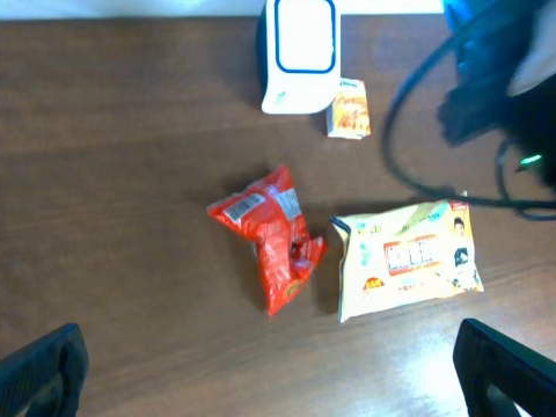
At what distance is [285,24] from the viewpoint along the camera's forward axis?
0.420 m

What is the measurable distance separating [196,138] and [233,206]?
10.6 centimetres

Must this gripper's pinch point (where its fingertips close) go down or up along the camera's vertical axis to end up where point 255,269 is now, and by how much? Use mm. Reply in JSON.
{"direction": "down", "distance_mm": 38}

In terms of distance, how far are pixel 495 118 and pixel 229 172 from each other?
29.6cm

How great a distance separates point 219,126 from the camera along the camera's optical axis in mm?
464

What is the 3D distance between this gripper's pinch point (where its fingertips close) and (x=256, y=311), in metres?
0.356

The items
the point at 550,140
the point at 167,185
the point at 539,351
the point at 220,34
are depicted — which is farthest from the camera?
the point at 539,351

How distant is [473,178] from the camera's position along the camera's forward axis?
0.565m

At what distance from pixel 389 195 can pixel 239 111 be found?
23.2cm

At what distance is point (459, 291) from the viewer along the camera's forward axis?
0.491m

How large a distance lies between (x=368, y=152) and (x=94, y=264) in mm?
370

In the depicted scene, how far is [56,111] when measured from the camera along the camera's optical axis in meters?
0.413

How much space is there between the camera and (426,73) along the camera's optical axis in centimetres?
57.1

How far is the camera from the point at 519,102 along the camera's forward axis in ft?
0.722

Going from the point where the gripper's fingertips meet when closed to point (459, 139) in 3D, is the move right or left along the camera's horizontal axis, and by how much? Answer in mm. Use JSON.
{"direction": "right", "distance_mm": 126}

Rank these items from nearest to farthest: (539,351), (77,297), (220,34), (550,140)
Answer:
1. (550,140)
2. (77,297)
3. (220,34)
4. (539,351)

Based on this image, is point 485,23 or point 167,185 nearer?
point 485,23

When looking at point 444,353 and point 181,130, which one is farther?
point 444,353

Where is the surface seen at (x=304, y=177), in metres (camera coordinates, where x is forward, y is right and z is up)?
(0.485, 0.033, 0.040)

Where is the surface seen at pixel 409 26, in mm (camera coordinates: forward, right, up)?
(576, 201, 280)

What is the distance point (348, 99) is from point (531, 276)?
0.387 meters

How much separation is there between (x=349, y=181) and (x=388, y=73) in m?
0.181

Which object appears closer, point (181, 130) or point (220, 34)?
point (181, 130)

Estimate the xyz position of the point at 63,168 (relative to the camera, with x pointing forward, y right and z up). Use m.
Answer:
(0.405, -0.235, 0.044)

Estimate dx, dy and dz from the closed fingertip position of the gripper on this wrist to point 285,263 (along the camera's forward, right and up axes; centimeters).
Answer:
(31.4, 1.0, -2.6)

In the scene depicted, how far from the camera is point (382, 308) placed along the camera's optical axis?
0.464 m

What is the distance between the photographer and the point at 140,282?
0.410m
